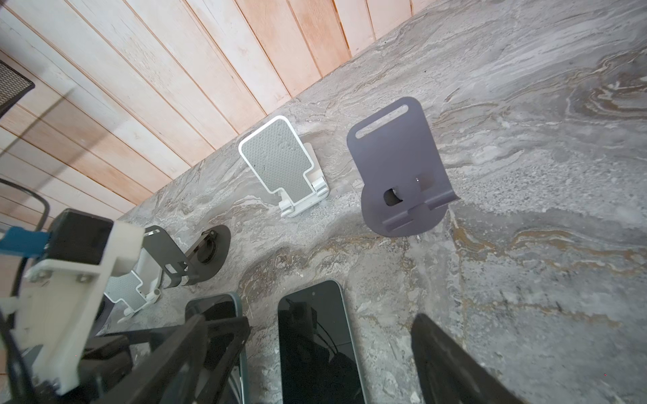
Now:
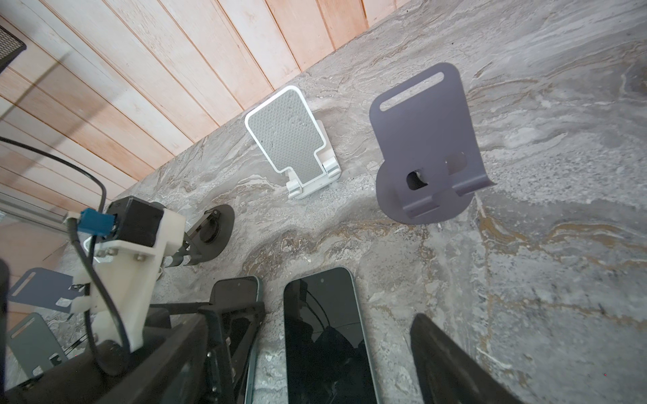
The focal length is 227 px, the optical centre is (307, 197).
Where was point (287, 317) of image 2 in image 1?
[282, 331]
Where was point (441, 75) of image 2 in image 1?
[405, 107]
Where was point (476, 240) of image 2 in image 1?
[451, 249]
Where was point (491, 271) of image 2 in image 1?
[464, 277]
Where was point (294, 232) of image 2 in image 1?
[287, 248]
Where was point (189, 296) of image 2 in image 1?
[184, 317]
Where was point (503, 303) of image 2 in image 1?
[476, 306]
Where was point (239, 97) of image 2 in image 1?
[234, 122]
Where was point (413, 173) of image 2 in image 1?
[390, 190]
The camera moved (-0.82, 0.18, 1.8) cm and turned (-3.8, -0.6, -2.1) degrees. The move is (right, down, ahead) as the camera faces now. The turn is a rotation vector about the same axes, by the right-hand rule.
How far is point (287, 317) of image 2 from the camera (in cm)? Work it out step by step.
Same point in image 1: (282, 331)
Lens distortion: small, but non-square pixels can throw off triangulation
Estimated depth ≈ 20.8 cm
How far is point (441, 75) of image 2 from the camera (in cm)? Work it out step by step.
Same point in image 1: (405, 107)
Lens distortion: small, but non-square pixels can throw off triangulation
Estimated depth ≈ 14.5 cm
